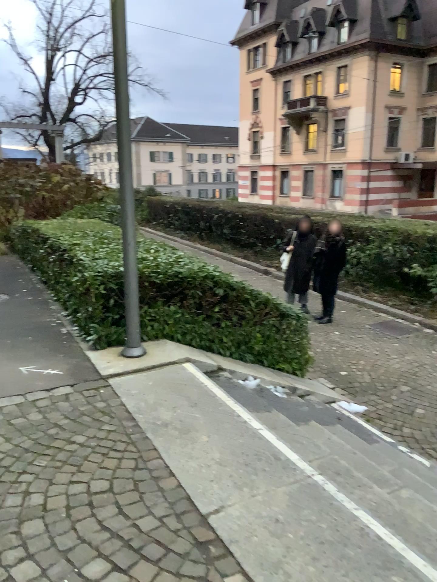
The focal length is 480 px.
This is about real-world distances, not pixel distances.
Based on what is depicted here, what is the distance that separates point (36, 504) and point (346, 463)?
1.71 m

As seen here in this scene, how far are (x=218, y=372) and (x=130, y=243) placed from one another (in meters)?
1.32

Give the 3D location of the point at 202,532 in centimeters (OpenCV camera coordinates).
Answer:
(-7, 111, 216)

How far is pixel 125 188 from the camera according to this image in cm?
373

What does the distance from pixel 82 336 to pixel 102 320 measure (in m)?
0.23

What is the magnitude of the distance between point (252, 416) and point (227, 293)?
1.77 meters

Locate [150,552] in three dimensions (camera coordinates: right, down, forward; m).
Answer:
(-0.28, 1.13, 2.03)

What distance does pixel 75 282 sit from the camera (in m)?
4.61

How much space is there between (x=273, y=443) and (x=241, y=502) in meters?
0.53

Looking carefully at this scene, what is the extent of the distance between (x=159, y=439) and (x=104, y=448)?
1.05ft

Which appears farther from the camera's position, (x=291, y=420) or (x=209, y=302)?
(x=209, y=302)

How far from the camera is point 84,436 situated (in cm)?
288

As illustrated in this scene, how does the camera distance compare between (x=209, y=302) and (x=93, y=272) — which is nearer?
(x=93, y=272)

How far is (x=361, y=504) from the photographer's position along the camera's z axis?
7.66ft

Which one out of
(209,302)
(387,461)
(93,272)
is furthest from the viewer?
(209,302)

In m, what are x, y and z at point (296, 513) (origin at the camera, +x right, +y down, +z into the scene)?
(0.37, 1.07, 2.26)

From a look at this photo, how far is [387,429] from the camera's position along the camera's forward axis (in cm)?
456

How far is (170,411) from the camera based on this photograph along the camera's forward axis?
10.5 ft

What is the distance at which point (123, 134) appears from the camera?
3643mm

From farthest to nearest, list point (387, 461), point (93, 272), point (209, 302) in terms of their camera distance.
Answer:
point (209, 302) > point (93, 272) > point (387, 461)

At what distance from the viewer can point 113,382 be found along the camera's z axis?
12.0 feet

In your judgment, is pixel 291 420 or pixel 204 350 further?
pixel 204 350

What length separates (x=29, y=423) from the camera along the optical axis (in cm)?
303
